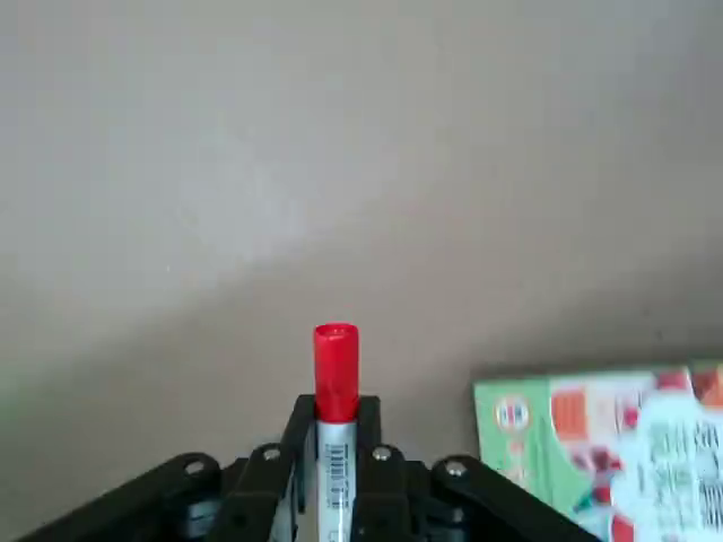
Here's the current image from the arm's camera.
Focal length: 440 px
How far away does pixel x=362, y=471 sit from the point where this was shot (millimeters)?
104 millimeters from the camera.
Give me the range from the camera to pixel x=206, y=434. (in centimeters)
Roughly 40.2 centimeters.
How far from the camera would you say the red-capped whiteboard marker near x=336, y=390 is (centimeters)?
That's 13.7 centimeters.
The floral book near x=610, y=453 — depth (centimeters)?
Close to 35.0 centimeters.
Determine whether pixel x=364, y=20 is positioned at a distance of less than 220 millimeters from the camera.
No
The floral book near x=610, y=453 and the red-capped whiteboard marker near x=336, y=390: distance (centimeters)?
Close to 31.6 centimeters.
